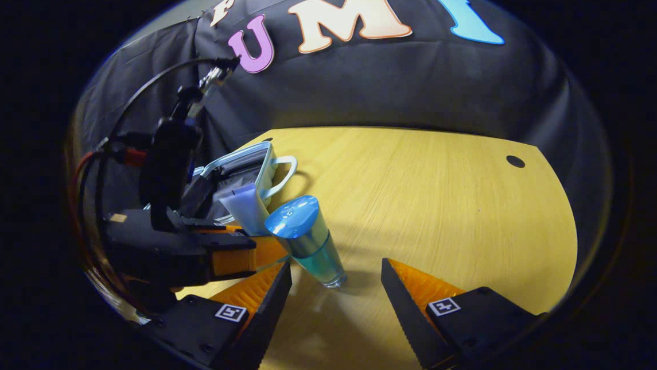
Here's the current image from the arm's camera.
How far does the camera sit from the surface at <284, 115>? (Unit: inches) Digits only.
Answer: 28.2
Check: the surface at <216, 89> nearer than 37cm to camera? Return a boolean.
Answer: False
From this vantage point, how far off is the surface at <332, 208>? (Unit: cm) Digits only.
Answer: 32.1
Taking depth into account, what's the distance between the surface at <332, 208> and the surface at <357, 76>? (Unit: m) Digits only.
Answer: 0.454
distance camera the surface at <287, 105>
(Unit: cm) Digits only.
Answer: 67.1
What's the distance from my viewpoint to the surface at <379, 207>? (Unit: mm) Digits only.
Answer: 295
